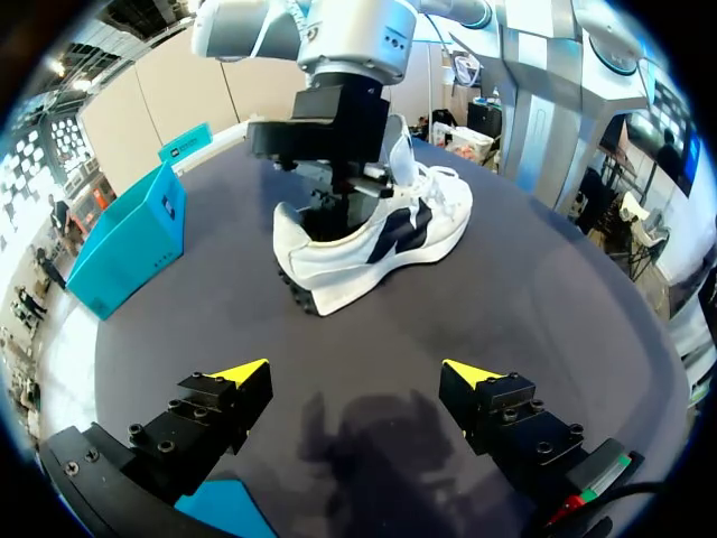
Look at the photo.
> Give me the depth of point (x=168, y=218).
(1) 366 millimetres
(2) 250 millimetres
1
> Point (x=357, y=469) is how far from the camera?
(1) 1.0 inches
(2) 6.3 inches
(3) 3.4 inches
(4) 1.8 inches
2
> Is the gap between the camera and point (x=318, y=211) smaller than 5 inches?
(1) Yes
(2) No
2
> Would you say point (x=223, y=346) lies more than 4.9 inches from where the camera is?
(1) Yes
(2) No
1
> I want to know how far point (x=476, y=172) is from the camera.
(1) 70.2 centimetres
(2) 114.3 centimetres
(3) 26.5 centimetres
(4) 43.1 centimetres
4
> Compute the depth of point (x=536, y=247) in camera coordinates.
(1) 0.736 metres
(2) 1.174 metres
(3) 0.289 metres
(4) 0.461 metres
3
